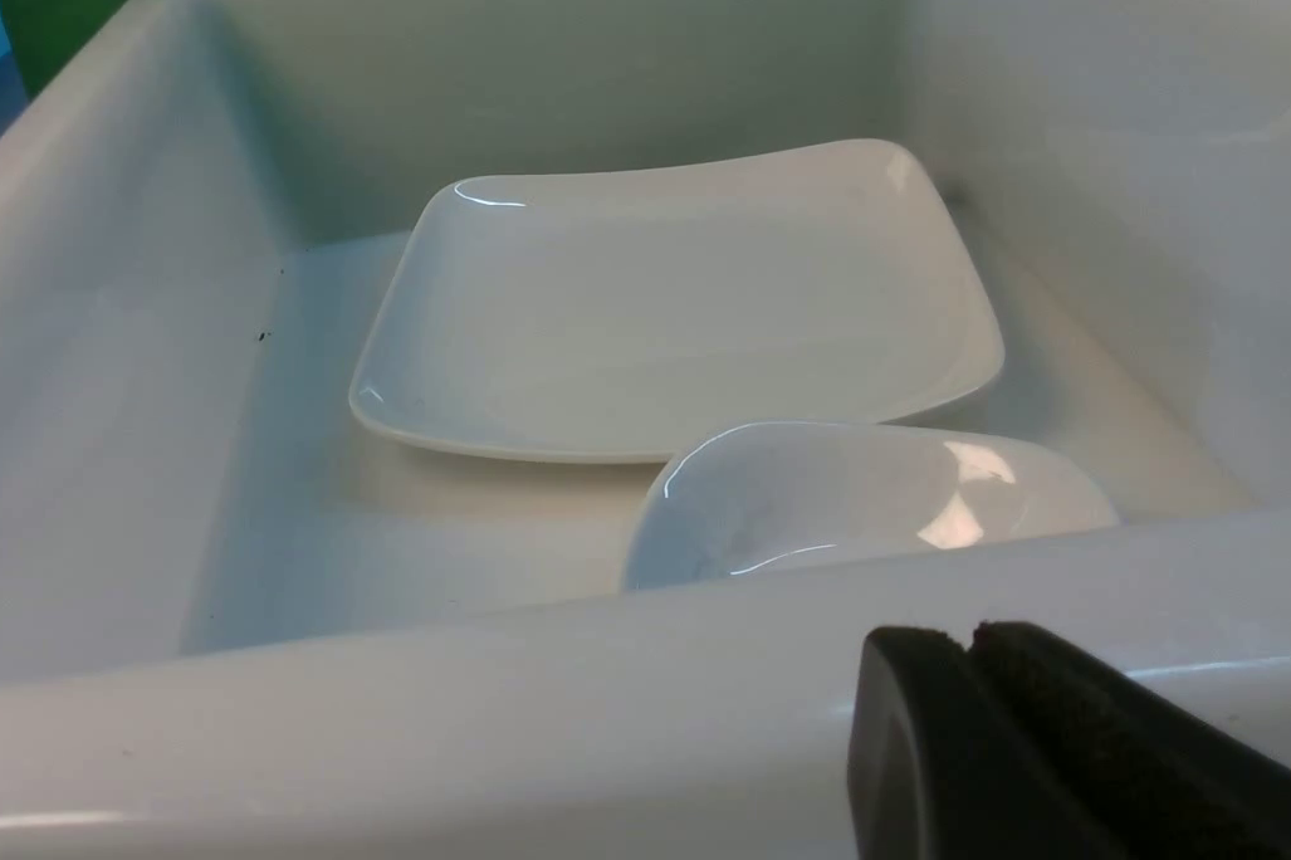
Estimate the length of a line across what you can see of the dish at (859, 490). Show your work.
Actual span: about 11.9 cm
Edge pixels: (643, 513), (1066, 458)
Apparent span = sqrt((1066 - 643)^2 + (513 - 458)^2) = 427 px
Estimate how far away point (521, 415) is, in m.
0.437
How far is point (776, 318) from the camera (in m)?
0.470
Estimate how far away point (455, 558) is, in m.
0.373
